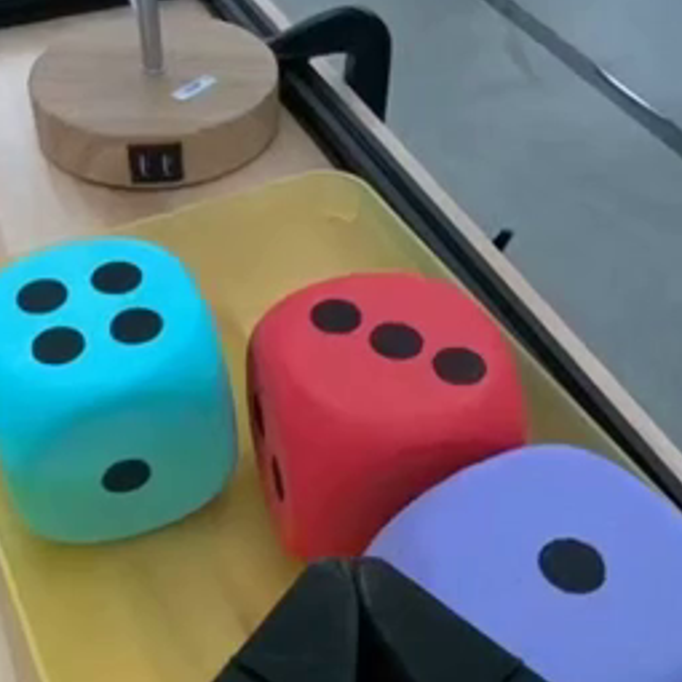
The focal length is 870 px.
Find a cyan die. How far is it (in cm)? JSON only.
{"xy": [100, 383], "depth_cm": 26.8}
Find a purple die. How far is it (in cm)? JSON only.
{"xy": [571, 600], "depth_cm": 22.0}
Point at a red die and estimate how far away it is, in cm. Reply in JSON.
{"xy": [378, 405], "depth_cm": 26.2}
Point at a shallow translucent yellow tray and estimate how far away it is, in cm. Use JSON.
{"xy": [89, 637], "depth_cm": 30.2}
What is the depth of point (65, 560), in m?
0.32
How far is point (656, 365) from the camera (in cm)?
156.9
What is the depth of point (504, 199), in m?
1.88
